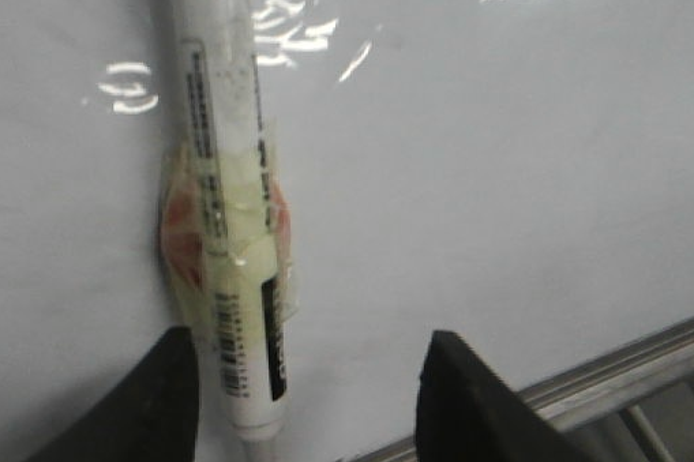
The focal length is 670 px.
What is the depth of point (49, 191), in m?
0.150
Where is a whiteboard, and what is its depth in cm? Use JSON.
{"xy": [506, 75], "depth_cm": 18.5}
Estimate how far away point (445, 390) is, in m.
0.099
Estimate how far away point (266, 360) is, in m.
0.148
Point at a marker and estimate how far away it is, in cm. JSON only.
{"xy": [214, 49], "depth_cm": 13.2}
